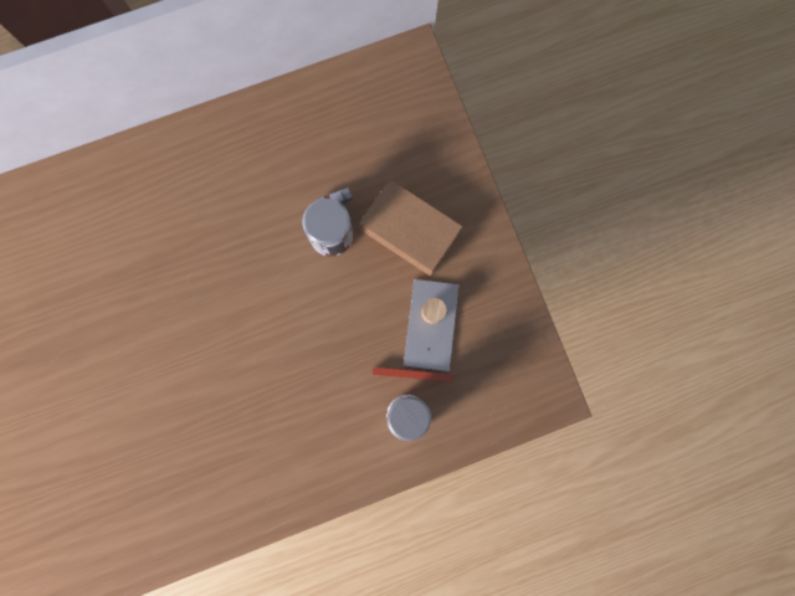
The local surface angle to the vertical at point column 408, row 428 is 90°.
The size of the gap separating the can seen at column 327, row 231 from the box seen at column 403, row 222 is 13 millimetres.
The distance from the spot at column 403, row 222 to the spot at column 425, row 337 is 196 millimetres.
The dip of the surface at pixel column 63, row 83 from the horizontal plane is 90°.
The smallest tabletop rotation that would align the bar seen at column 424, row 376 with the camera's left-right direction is 5°.
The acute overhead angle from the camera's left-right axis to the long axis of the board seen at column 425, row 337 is 83°.
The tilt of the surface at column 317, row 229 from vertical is 90°.
